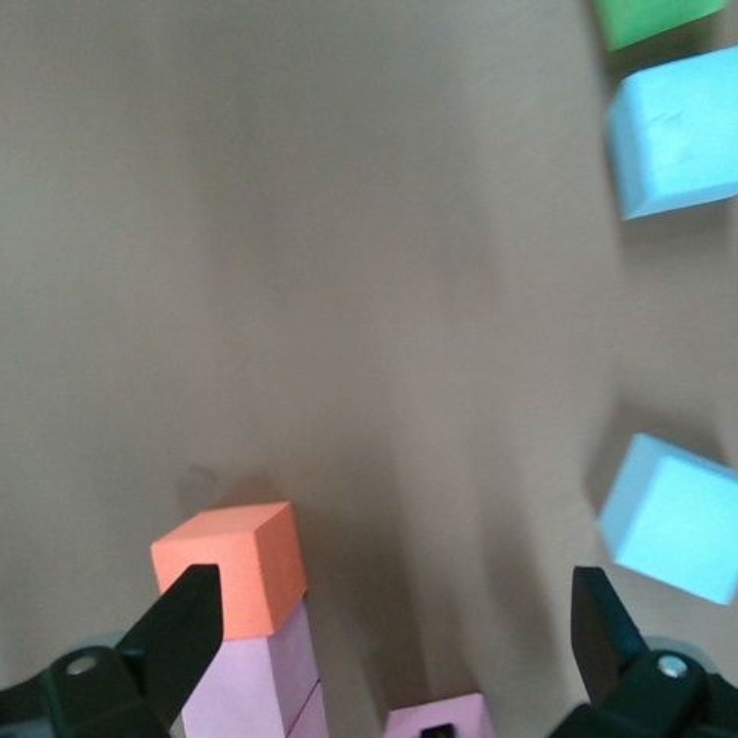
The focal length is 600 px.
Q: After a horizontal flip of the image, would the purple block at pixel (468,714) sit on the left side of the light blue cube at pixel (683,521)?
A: no
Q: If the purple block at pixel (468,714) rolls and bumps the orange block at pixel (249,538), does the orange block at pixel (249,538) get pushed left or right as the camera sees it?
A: left
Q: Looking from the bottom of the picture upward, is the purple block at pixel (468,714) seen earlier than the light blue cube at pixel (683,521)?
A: yes
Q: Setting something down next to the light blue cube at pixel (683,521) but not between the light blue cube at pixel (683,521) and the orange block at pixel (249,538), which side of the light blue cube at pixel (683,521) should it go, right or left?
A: right
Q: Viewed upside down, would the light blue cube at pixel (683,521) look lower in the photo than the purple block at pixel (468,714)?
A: yes
